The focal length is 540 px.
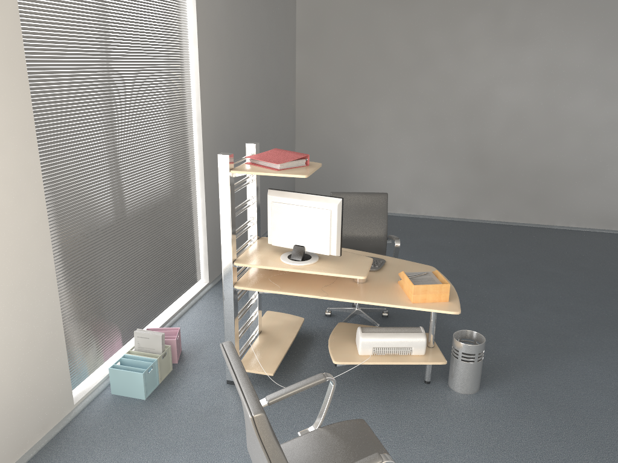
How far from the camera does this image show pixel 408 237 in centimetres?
671

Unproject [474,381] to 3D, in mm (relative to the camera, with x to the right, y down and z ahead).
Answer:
(1093, 994, 3531)

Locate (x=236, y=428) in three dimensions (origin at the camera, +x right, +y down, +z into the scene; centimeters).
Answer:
(-43, 118, 320)

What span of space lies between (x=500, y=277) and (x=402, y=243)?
1.32 meters

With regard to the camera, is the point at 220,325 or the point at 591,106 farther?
the point at 591,106

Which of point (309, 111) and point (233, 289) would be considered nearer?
point (233, 289)

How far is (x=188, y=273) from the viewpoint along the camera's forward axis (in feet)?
16.0

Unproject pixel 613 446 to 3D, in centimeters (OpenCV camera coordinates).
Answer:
(176, 124, 309)

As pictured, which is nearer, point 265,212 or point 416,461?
point 416,461

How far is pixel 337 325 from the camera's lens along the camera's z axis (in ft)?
12.7

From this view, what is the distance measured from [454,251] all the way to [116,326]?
395 cm

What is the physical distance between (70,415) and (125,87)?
2.15 metres

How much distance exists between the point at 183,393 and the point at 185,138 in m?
2.16

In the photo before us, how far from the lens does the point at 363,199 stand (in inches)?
177

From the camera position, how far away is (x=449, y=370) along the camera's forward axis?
3619 mm

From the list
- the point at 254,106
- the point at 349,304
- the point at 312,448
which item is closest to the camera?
the point at 312,448

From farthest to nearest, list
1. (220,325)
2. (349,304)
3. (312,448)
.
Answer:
(349,304) > (220,325) > (312,448)

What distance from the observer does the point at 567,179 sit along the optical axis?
699cm

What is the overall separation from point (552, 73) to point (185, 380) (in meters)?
5.76

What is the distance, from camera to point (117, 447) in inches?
119

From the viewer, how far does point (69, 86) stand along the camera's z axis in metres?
3.11

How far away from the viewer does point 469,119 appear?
23.2ft

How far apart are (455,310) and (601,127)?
4.92 metres
